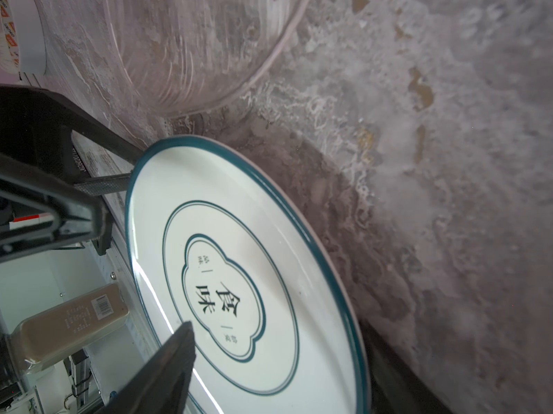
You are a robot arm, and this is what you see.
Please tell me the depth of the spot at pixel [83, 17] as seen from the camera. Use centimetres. 19.9 cm
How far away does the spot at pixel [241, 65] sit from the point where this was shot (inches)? 4.2 in
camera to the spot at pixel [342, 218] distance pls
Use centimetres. 9.3 cm
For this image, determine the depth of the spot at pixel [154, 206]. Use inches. 5.9 in
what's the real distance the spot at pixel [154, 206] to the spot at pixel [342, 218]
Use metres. 0.120 m
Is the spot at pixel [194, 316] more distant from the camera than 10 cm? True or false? True
